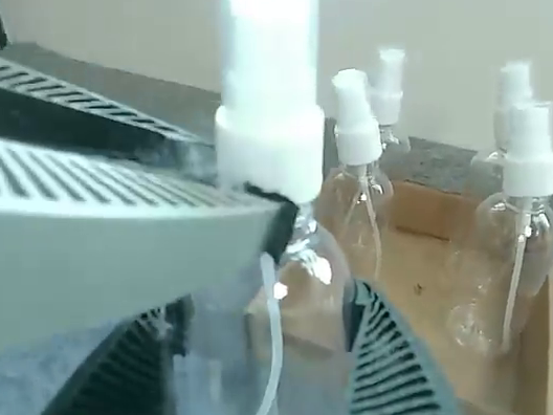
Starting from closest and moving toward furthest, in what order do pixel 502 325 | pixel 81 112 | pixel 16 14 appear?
1. pixel 81 112
2. pixel 502 325
3. pixel 16 14

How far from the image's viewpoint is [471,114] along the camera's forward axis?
1.411 feet

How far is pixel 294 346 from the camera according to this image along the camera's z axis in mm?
104

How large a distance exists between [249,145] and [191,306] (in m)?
0.037

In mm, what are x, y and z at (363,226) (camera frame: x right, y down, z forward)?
(48, 11, 258)

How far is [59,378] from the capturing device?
263 mm

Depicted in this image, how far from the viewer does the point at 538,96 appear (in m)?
0.399

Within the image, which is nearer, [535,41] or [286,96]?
[286,96]

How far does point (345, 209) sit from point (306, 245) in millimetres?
154

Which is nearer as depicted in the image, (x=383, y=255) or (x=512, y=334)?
(x=512, y=334)

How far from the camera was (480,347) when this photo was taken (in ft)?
0.890

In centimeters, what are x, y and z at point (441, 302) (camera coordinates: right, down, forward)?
(10.4, 6.0, 29.8)

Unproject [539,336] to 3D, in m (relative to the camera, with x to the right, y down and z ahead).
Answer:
(0.136, 0.067, 0.244)

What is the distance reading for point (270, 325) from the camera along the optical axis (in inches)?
3.97

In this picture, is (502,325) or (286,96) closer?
(286,96)

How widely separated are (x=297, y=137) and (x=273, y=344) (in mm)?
45

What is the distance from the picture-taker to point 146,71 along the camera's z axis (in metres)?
0.584

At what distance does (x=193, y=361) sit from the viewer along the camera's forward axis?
10.4cm

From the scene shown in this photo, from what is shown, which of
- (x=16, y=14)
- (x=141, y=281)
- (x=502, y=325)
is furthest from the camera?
(x=16, y=14)

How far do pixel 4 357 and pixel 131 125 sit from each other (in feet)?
0.790

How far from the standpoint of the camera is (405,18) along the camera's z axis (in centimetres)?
41.5

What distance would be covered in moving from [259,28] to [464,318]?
0.254 meters
